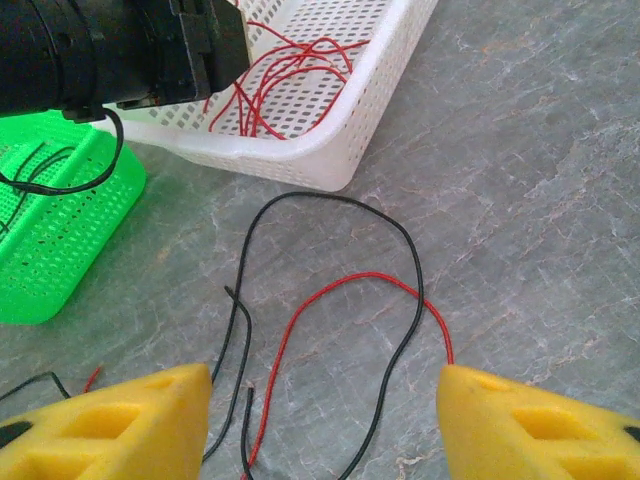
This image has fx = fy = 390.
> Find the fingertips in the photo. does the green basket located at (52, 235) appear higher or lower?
higher
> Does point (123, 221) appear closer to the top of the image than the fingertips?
yes
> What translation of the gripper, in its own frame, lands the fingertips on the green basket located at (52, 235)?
left 243 mm, down 78 mm, forward 243 mm
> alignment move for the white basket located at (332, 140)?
right 5 mm, up 19 mm
